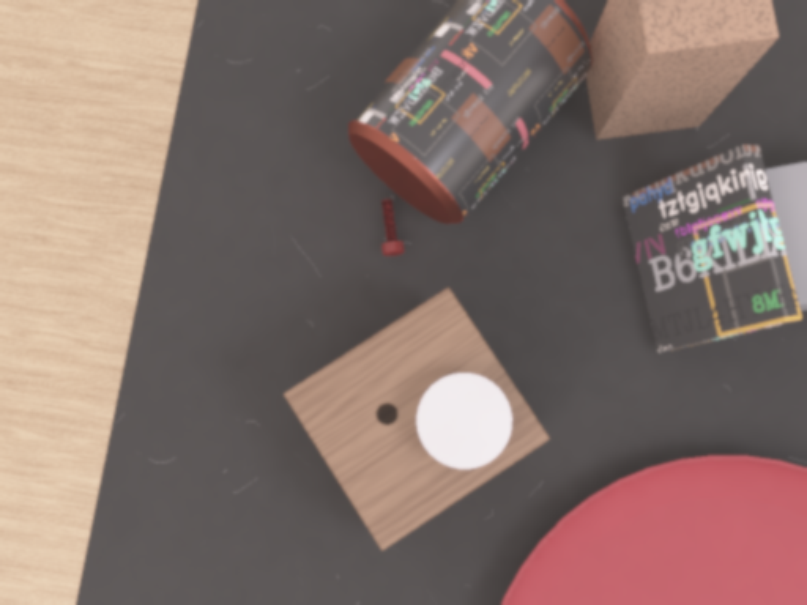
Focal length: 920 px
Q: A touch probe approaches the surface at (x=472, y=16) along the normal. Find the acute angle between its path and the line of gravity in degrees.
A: 31 degrees.
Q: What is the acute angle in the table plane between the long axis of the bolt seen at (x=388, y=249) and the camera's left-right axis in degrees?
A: 82 degrees.
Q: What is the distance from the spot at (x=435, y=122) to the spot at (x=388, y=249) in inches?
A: 3.2 inches.
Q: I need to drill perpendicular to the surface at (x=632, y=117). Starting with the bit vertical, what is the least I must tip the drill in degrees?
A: 90 degrees.
